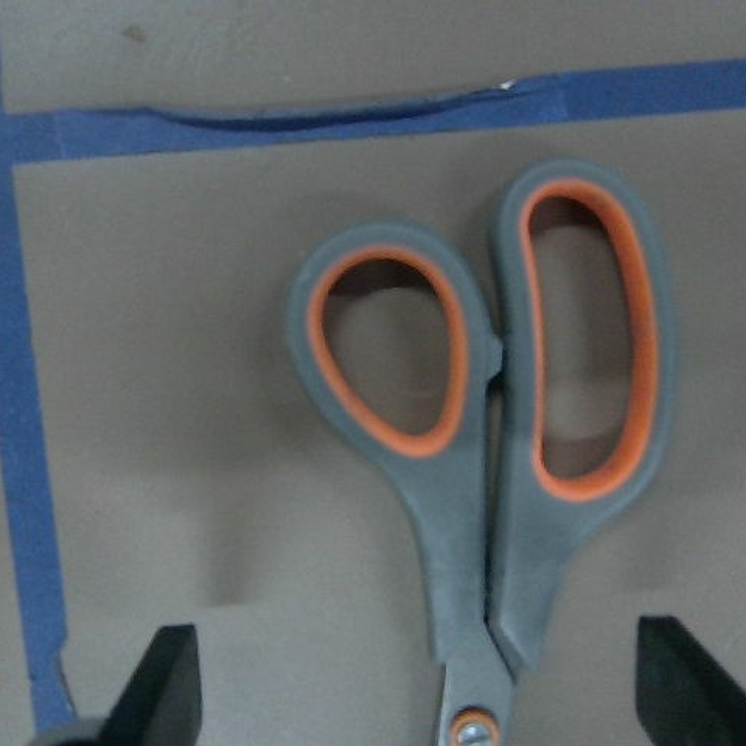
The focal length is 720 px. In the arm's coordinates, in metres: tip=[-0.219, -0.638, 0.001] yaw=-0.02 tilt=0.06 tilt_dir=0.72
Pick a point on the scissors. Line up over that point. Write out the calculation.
Scissors: pixel (491, 583)
Going straight down, the gripper lands at: (412, 634)
Offset right in the image ≈ 0.016 m
Offset up in the image ≈ 0.014 m
Image right, in the arm's axes = (cos(yaw), sin(yaw)) = (cos(-0.02), sin(-0.02)) = (1.000, -0.020)
Image up, in the arm's axes = (-sin(yaw), cos(yaw)) = (0.020, 1.000)
Move = offset right × image right + offset up × image up = 0.016 × (1.000, -0.020) + 0.014 × (0.020, 1.000) = (0.016, 0.014) m
Target = tip + move = (-0.219, -0.638) + (0.016, 0.014) = (-0.203, -0.624) m
Length of the move = √(0.016² + 0.014²) = 0.021 m
Lined up before the move (within 0.02 m)? 0.021 ≥ 0.02, so no
